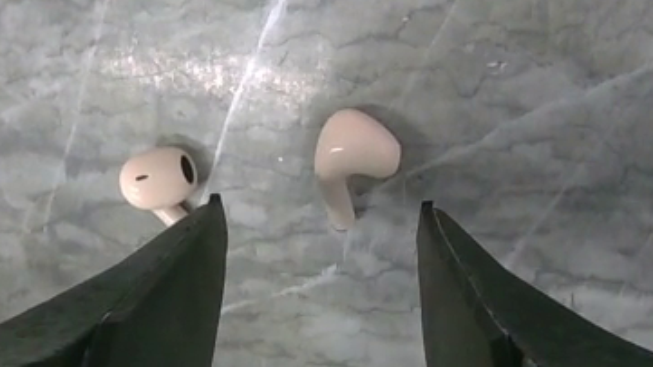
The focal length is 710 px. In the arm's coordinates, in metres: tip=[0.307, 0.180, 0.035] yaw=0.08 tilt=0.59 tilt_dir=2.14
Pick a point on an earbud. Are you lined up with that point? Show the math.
Earbud: pixel (357, 147)
Where the gripper would land: (346, 187)
Offset right in the picture ≈ 0.003 m
Offset up in the picture ≈ 0.011 m
Picture right, in the arm's axes = (cos(yaw), sin(yaw)) = (cos(0.08), sin(0.08)) = (0.997, 0.080)
Picture up, in the arm's axes = (-sin(yaw), cos(yaw)) = (-0.080, 0.997)
Move = offset right × picture right + offset up × picture up = 0.003 × (0.997, 0.080) + 0.011 × (-0.080, 0.997) = (0.002, 0.011) m
New position = tip + move = (0.307, 0.180) + (0.002, 0.011) = (0.309, 0.191) m
Distance to move = √(0.002² + 0.011²) = 0.011 m
Lined up (within 0.02 m)? 0.011 < 0.02, so yes
